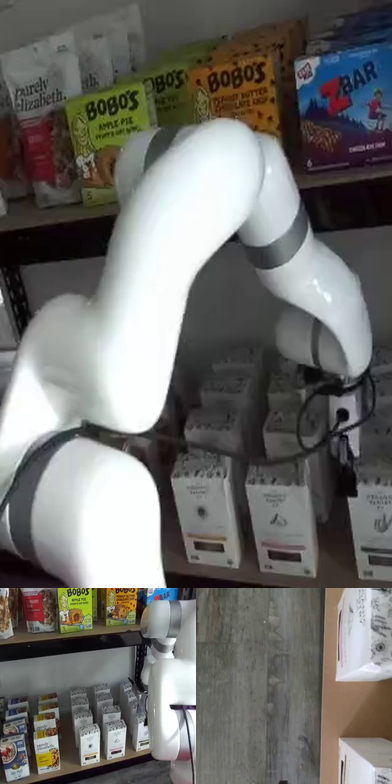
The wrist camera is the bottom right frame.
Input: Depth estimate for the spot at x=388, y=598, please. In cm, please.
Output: 19.4 centimeters
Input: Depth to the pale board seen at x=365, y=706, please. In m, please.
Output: 0.370 meters
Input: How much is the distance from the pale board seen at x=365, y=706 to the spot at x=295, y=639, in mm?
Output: 176 millimeters
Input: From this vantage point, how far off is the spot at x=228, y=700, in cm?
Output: 44.2 centimeters
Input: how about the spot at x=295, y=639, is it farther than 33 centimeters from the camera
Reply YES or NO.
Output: YES
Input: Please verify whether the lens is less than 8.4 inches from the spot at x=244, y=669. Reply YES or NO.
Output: NO
